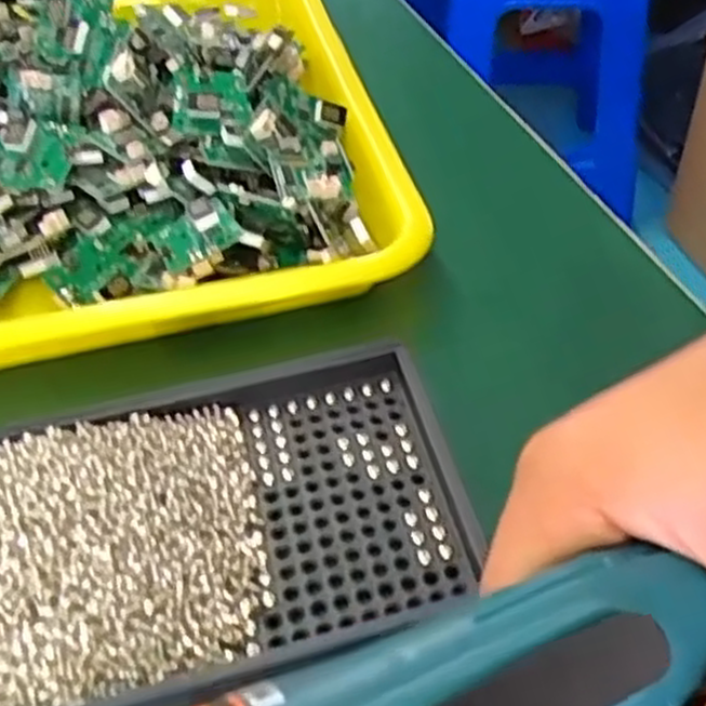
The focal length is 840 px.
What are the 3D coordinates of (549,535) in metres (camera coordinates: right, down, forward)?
(0.041, 0.038, 0.179)

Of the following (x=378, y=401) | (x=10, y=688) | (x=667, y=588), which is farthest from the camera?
(x=378, y=401)

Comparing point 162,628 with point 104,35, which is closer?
point 162,628

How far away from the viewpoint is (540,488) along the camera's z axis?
18.2 cm

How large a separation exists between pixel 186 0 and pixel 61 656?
1.147ft

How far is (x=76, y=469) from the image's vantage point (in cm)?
24.0

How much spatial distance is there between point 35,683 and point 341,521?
8.3cm

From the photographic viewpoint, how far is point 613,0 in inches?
45.66

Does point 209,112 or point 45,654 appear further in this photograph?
point 209,112

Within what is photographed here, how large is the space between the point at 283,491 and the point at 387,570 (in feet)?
0.125

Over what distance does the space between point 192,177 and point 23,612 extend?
0.165 meters

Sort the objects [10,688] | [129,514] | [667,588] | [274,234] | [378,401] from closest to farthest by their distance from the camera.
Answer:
[667,588]
[10,688]
[129,514]
[378,401]
[274,234]

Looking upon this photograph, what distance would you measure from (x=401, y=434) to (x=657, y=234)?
120.1 centimetres

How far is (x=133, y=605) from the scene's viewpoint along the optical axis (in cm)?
21.6

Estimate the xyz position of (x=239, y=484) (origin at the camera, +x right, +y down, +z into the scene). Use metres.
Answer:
(-0.032, 0.037, 0.243)

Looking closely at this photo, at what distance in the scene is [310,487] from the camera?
9.62 inches

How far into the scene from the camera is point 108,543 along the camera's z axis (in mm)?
225

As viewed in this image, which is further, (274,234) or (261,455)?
(274,234)

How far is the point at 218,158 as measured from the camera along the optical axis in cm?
32.0

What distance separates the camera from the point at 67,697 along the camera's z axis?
20.3 centimetres

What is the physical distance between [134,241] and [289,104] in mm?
83

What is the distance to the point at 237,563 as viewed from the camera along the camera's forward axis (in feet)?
0.745

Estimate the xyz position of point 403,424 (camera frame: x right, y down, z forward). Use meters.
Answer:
(0.016, 0.021, 0.257)
